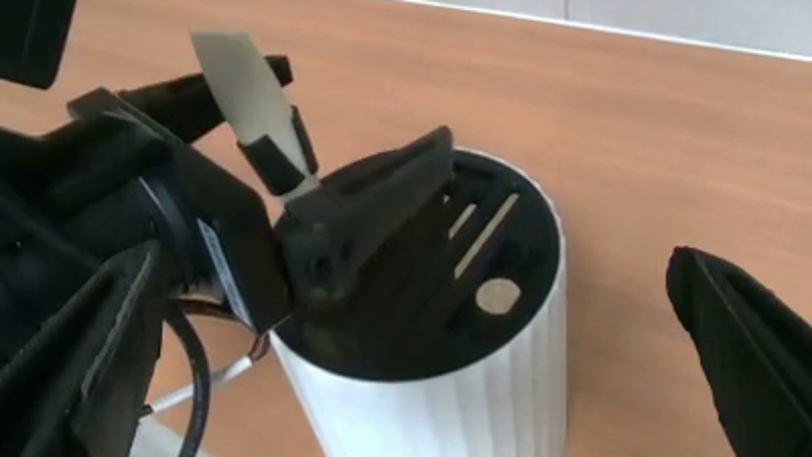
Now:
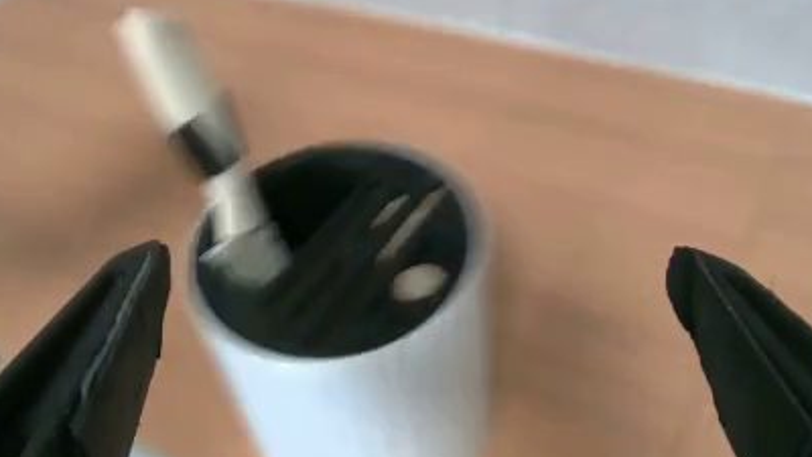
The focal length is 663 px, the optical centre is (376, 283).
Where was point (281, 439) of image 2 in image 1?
out of view
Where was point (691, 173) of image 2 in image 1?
[775, 162]
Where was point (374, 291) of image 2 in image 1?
[451, 309]
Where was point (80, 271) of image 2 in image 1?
hidden
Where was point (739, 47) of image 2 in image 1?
out of view
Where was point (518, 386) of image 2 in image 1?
[595, 394]
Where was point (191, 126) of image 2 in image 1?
[258, 146]
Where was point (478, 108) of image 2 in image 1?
[542, 101]
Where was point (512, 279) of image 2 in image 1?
[585, 280]
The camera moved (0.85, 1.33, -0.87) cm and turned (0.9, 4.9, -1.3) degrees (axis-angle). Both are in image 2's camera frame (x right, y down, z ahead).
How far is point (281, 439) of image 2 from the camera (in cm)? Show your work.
Same point in image 1: out of view, so can't triangulate
Depth by eye ~ 34.3 cm
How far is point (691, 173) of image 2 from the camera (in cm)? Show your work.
Same point in image 1: (775, 162)
Lens distortion: small
With the camera's turn undone = (775, 162) rotated by (-0.9, -4.9, 1.3) degrees = (703, 186)
Disparity in y = 186 - 173 = 13 px
Pixels from centre = 186 - 283 = -97 px
Depth = (focal length * move down - pixels from centre * move ahead) / disparity = (663 * 1.33 - (-97) * (-0.87)) / 13 = (881.79 - 84.39) / 13 = 797.4 / 13 = 61.3 cm
